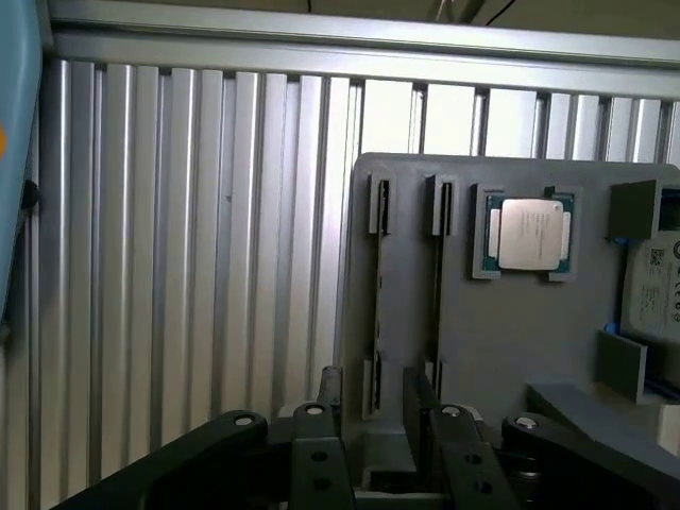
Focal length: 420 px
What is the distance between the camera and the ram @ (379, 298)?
10.3 inches
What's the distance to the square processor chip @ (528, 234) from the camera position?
9.8 inches
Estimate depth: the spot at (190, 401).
10.8 inches
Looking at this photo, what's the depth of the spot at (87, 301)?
10.6 inches
